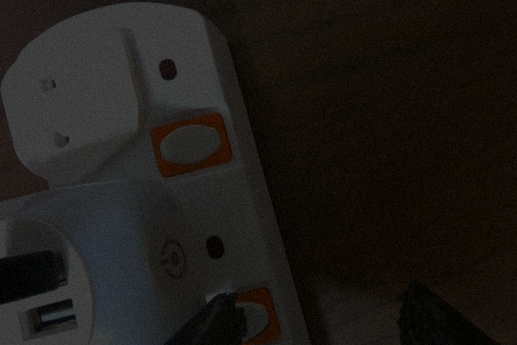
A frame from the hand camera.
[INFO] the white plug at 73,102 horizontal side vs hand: left
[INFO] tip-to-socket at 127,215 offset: left by 39 millimetres, up by 35 millimetres, back by 6 millimetres
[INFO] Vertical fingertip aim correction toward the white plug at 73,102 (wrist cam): up
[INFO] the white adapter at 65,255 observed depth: 71 millimetres
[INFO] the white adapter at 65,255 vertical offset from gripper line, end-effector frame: up by 30 millimetres
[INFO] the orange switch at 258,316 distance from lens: 102 millimetres
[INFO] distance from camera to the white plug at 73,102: 105 millimetres
